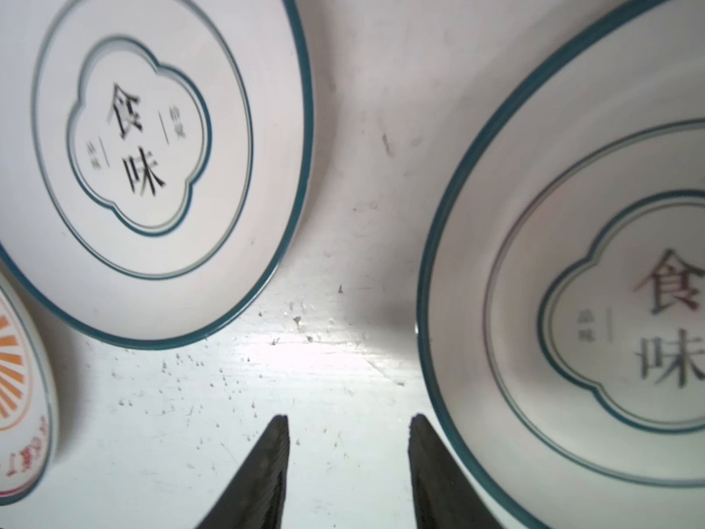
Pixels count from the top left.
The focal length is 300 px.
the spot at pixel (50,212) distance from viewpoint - 15.2 cm
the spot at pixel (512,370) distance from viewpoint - 12.0 cm
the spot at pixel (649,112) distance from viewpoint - 9.3 cm
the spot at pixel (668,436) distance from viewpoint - 11.2 cm
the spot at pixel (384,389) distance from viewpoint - 13.4 cm
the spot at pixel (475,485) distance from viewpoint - 13.2 cm
